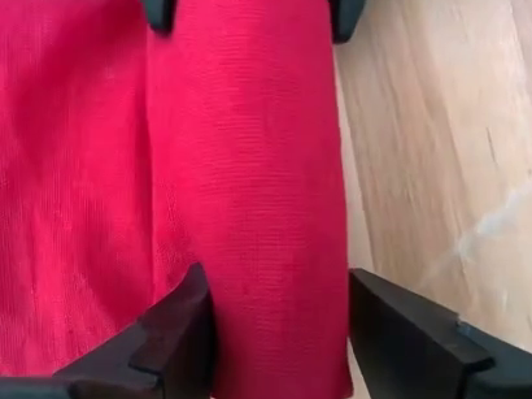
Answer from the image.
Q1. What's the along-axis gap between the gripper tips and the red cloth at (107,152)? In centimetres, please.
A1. 1.7

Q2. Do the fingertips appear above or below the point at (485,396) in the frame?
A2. above

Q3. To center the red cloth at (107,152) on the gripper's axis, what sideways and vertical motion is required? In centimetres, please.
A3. left 4.7, up 3.4

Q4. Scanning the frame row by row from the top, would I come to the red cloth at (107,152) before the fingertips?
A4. yes

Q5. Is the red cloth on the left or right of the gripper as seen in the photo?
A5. left

